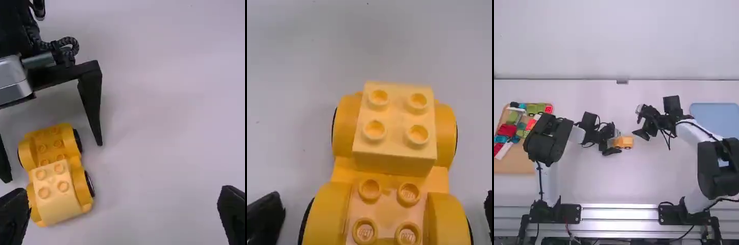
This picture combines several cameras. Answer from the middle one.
Query: What's the along-axis gap between the gripper tips and the light yellow four-stud block at (395, 125) in centimetres? Reply in plain English.
Result: Moving straight along its axis, the tool tip reaches the level of the light yellow four-stud block at (395, 125) after 0.9 cm.
Query: in the cam frame, jaws up or down toward the light yellow four-stud block at (395, 125)
Reply in plain English.
Result: To aim directly at the light yellow four-stud block at (395, 125), the end effector must shift, in its own camera frame, up.
Query: What side-to-side motion aligns the claw with the light yellow four-stud block at (395, 125) in centimetres? Reply in plain English.
Result: I need to move sideways to line up with the light yellow four-stud block at (395, 125), and the move is 0.4 cm to the right.
